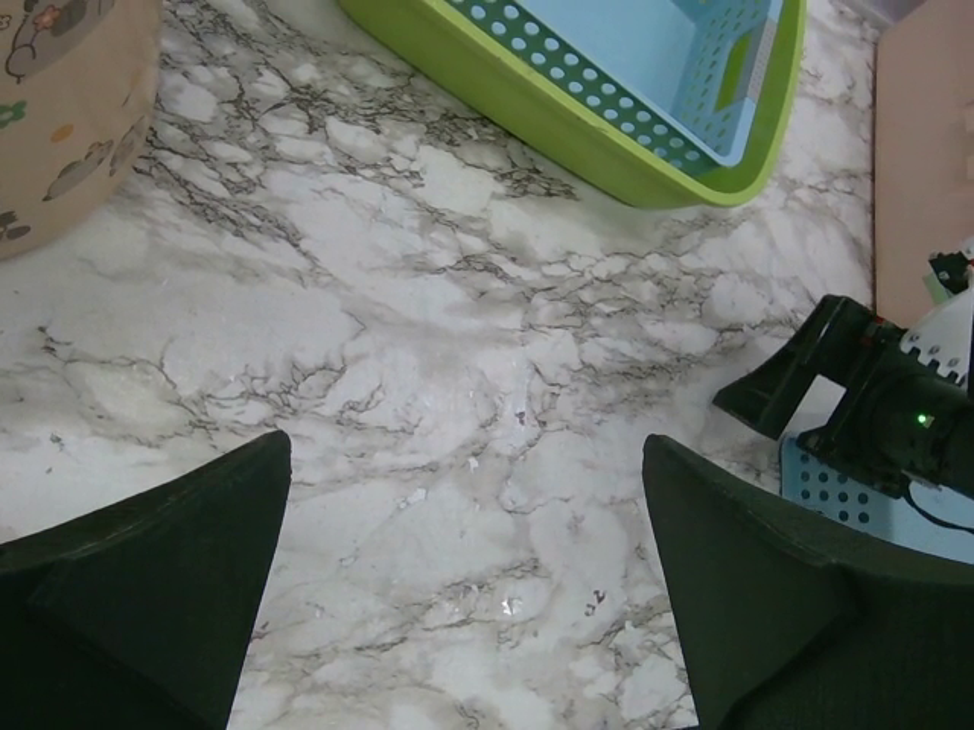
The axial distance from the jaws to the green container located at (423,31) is 288 millimeters.
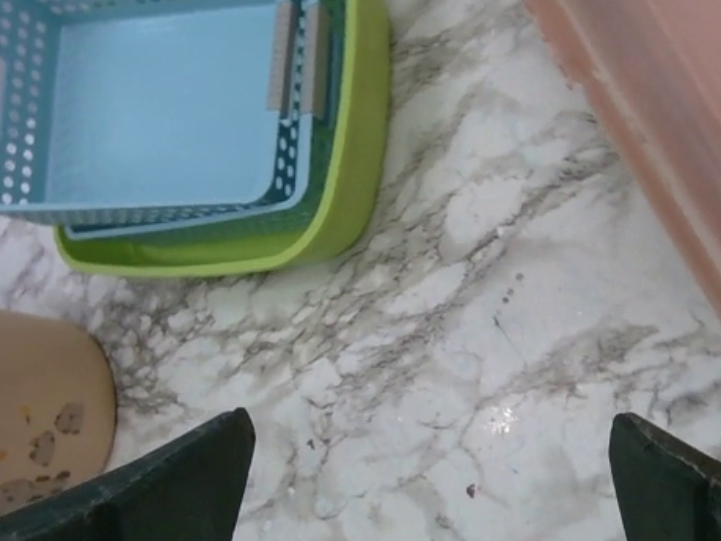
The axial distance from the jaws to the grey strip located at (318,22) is 368 millimeters.
